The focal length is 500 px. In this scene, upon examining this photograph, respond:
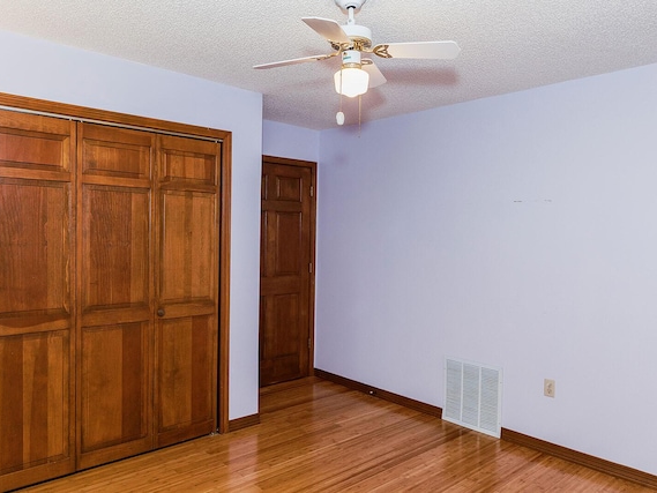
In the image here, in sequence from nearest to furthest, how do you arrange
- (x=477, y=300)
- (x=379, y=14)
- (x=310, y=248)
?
1. (x=379, y=14)
2. (x=477, y=300)
3. (x=310, y=248)

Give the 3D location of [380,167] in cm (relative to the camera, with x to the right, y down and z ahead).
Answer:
(46, -69, 442)

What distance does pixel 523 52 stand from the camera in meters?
2.70

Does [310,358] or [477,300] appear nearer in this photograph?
[477,300]

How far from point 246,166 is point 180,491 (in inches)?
83.8

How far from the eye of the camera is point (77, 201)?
2930 mm

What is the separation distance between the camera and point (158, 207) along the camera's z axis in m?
3.25

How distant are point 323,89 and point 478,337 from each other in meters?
2.14

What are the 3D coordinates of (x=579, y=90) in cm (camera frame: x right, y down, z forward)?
(161, -100, 317)

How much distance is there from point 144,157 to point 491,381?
283 centimetres

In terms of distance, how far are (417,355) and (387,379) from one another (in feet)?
1.38

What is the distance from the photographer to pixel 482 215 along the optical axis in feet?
12.1

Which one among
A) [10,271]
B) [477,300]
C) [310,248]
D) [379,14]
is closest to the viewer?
[379,14]

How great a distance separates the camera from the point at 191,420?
3450 millimetres

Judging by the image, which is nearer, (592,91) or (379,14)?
(379,14)

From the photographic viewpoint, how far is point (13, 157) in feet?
8.90

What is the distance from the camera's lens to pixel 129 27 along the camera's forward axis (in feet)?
8.28

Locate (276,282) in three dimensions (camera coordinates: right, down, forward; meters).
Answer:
(-0.49, 0.34, 4.77)

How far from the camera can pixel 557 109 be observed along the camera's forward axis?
3282 millimetres

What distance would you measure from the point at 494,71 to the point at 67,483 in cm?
345

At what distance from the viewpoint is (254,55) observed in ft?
9.43

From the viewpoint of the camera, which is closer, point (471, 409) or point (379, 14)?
point (379, 14)

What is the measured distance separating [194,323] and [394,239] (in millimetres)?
1811
